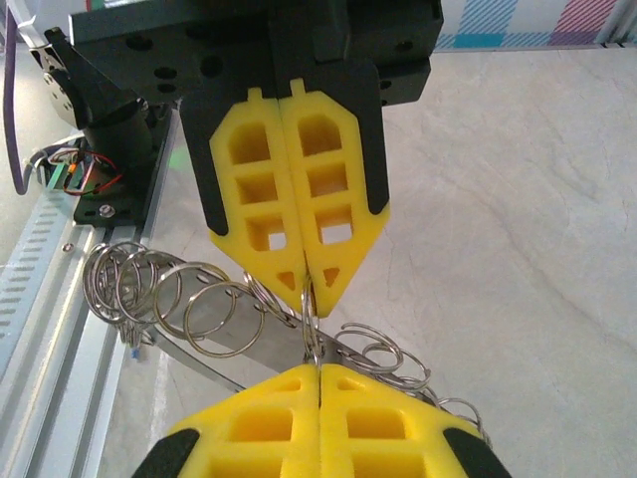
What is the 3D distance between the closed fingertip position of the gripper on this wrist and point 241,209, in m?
0.05

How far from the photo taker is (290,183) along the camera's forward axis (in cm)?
10.4

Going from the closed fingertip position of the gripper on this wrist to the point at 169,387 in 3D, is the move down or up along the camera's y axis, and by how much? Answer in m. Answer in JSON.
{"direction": "down", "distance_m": 0.076}

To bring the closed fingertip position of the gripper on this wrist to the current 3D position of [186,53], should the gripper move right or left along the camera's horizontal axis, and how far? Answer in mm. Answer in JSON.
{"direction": "left", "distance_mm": 37}

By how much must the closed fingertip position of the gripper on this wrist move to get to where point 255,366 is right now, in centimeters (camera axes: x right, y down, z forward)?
(-4.7, 6.3, 21.0)

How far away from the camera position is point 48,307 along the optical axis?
0.33 metres

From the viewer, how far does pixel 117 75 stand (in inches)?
4.45

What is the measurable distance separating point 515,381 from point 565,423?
0.133ft

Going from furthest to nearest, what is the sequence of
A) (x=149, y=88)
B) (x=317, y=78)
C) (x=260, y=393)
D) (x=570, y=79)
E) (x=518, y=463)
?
(x=570, y=79)
(x=518, y=463)
(x=149, y=88)
(x=317, y=78)
(x=260, y=393)

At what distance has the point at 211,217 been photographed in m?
0.11

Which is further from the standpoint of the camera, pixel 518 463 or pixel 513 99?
pixel 513 99

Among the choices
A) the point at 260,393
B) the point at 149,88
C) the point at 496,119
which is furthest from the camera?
the point at 496,119

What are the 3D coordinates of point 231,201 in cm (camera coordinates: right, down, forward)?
(-2.2, -1.0, 10.5)

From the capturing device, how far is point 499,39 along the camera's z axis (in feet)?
2.26

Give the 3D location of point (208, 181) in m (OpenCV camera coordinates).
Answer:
(-0.028, -0.016, 0.105)

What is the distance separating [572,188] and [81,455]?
20.19 inches

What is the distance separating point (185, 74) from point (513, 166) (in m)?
0.42

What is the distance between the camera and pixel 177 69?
0.376 ft

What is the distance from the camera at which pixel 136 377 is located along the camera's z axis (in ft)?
0.97

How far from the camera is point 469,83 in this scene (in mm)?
553

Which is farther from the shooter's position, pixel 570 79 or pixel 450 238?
pixel 570 79

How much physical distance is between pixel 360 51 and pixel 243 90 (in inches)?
1.77

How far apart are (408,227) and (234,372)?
0.21 meters

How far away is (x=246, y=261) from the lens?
0.11 meters

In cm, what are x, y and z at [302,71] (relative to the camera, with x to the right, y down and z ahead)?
(-0.3, -4.2, 9.7)

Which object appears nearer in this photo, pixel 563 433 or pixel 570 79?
pixel 563 433

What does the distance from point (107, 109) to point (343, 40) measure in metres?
0.33
